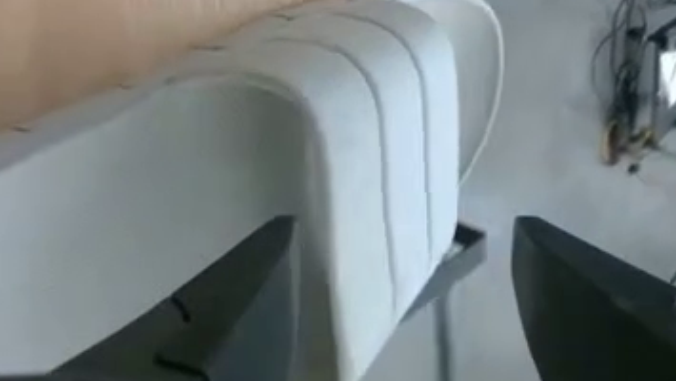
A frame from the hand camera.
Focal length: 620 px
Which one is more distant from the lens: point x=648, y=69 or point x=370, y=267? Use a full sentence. Checking point x=648, y=69 against point x=370, y=267, the farther from the camera turns out to be point x=648, y=69.
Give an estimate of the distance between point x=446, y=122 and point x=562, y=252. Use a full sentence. The distance of point x=446, y=122 from point x=562, y=252 is about 122 mm.
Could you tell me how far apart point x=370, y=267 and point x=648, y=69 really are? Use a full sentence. The distance from point x=370, y=267 to point x=648, y=69 is 2797 mm.
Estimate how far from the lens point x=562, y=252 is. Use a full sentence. Point x=562, y=252 appears at a camera distance of 90 mm.
